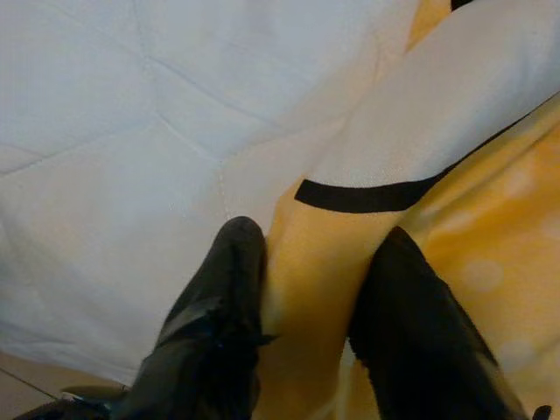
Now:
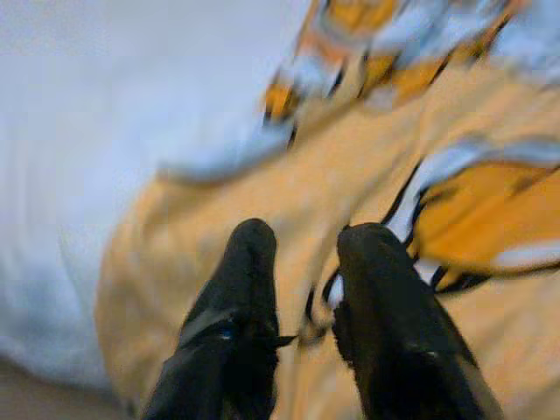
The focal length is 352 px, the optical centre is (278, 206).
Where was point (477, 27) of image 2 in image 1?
out of view
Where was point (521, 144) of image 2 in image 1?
out of view
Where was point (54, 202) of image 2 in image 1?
out of view
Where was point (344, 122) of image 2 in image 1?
out of view
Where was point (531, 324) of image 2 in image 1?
out of view
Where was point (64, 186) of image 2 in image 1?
out of view
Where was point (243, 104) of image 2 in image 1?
out of view
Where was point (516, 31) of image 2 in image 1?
out of view
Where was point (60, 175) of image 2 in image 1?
out of view
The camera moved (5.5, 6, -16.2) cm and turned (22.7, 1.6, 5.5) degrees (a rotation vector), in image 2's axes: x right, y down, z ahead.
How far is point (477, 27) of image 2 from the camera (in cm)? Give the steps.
Same point in image 1: out of view, so can't triangulate
Depth by eye ≈ 38.3 cm
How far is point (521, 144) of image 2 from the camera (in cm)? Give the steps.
Same point in image 1: out of view, so can't triangulate
Depth by eye ≈ 27.6 cm
